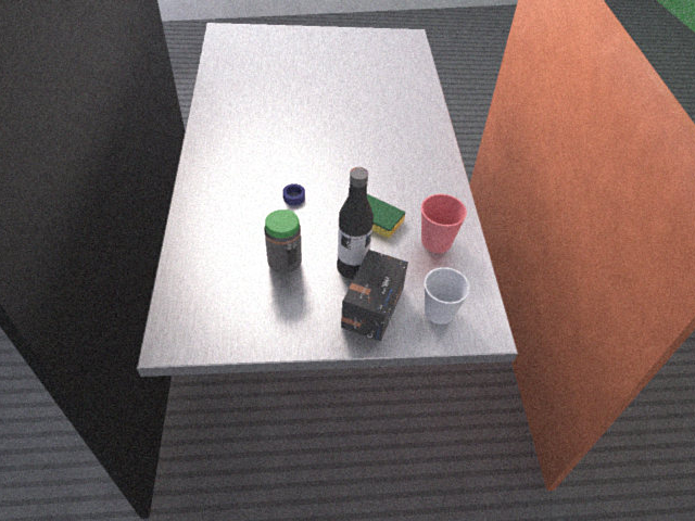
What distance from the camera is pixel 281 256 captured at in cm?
103.4

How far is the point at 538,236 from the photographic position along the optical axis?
1.544 meters

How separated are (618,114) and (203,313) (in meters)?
0.884

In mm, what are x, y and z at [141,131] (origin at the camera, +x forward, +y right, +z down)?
(1444, -502, -315)

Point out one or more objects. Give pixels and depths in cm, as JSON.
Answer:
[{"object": "bottle", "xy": [354, 225], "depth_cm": 96.6}, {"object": "jar", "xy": [282, 240], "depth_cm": 100.4}, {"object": "cup", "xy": [444, 290], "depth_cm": 102.7}, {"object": "box", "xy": [374, 294], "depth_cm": 95.2}]

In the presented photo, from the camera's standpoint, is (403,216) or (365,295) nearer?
(365,295)

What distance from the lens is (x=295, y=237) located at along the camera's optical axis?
101.2cm

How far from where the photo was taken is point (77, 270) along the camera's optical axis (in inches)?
40.73

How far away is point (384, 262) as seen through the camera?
99.9 cm

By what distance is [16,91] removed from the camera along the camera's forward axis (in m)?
0.833

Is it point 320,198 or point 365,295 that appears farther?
point 320,198

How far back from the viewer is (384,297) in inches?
37.34

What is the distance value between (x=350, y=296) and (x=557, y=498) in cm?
96.9

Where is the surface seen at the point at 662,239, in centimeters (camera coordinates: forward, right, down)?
(98.8, 55.5, -3.7)

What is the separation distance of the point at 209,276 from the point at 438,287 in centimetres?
41.5

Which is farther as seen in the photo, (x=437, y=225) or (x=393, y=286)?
(x=437, y=225)

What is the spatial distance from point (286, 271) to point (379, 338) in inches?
8.61

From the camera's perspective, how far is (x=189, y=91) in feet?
8.651
